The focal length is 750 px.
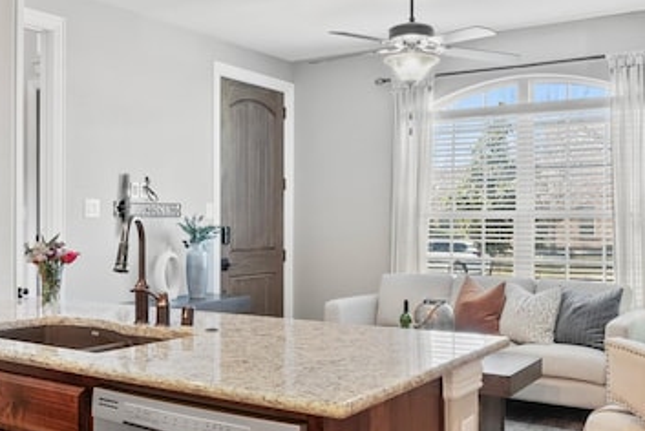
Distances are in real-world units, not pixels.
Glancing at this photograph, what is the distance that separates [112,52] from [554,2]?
2938mm

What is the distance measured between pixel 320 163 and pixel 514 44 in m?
1.91

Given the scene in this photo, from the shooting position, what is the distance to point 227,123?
5.96m

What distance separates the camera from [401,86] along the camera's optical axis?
244 inches

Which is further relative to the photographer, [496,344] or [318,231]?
[318,231]

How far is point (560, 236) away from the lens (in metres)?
5.58

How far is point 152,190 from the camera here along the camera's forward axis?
17.1ft

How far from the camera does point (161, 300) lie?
8.27ft

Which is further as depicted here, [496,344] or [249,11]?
[249,11]

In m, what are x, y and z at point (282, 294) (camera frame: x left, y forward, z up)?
(0.36, 6.69, -0.71)

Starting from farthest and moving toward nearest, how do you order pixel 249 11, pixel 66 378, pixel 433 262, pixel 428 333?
1. pixel 433 262
2. pixel 249 11
3. pixel 428 333
4. pixel 66 378

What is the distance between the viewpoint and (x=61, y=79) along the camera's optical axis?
4.55 m

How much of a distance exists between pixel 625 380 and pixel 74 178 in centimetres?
334

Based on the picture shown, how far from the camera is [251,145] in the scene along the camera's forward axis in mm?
6255

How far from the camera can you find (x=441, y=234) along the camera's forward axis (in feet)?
20.0

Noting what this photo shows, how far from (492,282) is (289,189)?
2.11 m

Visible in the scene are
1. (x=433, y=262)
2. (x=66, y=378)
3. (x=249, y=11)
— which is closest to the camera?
(x=66, y=378)

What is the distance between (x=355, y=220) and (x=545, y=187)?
1637mm

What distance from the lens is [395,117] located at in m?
6.25

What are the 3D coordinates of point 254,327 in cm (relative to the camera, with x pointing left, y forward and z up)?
(23, 249, -38)

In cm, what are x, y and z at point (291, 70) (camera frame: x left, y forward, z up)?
(28, 676, 130)

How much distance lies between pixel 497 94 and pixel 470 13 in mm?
843

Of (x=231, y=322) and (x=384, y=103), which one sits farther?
(x=384, y=103)
